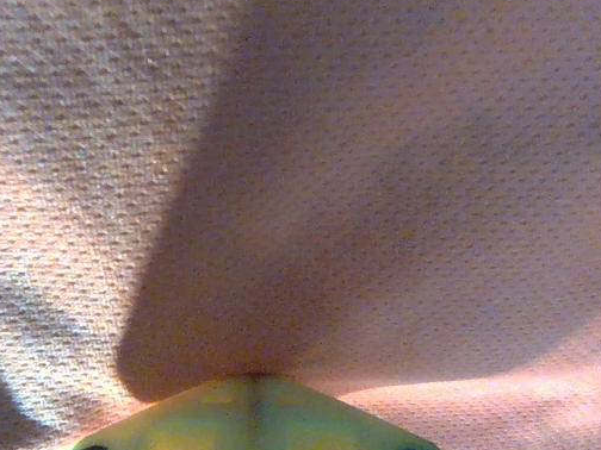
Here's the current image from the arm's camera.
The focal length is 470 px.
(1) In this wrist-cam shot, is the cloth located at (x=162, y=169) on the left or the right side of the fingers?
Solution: left
